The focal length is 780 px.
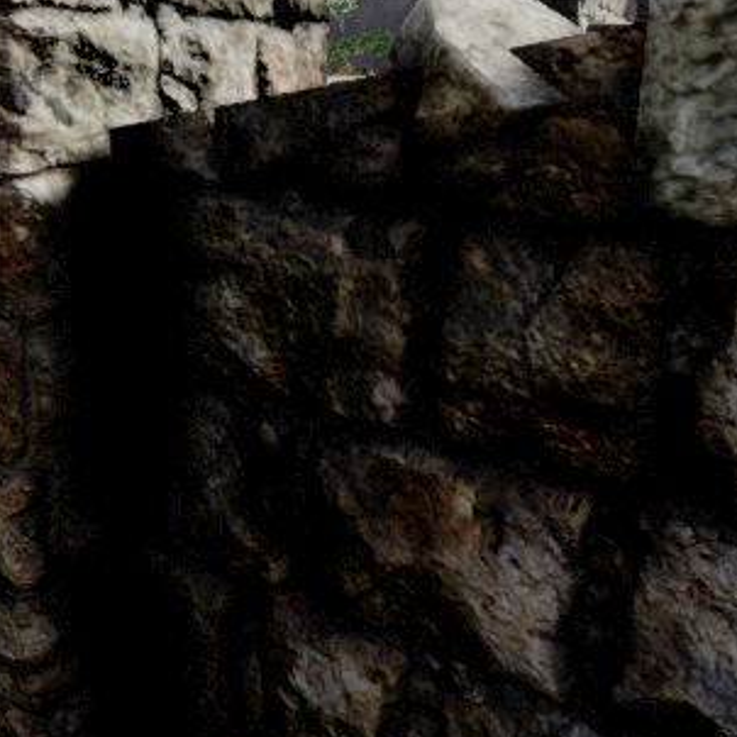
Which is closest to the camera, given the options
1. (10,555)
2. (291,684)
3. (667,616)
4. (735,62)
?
(735,62)

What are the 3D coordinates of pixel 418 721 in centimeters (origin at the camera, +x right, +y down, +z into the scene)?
(11, 74, 188)

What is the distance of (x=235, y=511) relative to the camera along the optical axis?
1.94 m

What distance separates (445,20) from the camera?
129 centimetres

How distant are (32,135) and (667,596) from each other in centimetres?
152

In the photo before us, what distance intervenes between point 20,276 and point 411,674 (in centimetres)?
120

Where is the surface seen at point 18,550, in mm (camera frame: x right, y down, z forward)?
(-807, 397, 1904)

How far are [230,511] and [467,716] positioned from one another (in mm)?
673

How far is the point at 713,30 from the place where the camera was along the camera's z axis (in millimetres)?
1078

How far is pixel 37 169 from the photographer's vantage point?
5.27ft

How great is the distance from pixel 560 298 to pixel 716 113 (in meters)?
0.42

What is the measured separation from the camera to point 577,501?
1.53 meters

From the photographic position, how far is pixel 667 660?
61.1 inches

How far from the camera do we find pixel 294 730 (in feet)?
6.86

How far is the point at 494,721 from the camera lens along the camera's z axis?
1784 millimetres

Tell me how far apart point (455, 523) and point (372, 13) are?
27293 mm

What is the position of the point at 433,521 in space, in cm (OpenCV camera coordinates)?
(13, 29, 169)

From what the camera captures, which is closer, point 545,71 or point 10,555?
point 545,71

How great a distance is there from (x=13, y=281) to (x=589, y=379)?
120cm

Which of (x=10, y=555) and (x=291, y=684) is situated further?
(x=291, y=684)

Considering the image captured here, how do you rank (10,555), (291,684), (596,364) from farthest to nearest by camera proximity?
(291,684)
(10,555)
(596,364)

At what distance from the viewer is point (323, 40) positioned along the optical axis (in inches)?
96.8

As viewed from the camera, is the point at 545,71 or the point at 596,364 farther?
the point at 596,364
